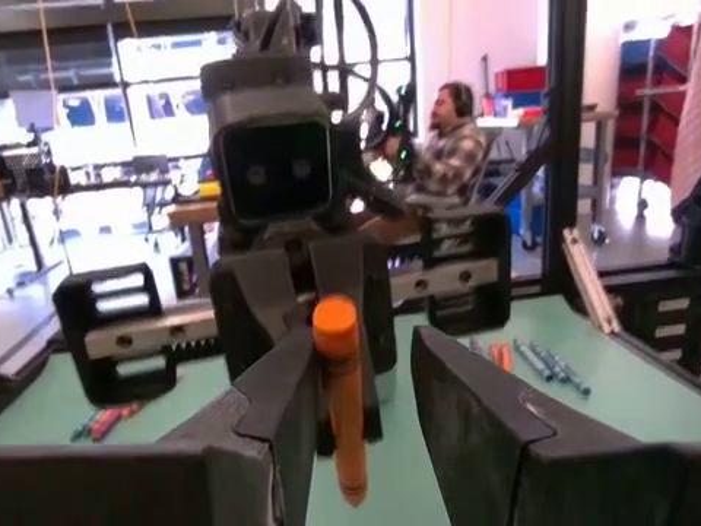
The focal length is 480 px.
### how to center the jaws on the orange crayon at 335,313? left or right, up or down, how much
left by 0.3in, then up by 0.6in

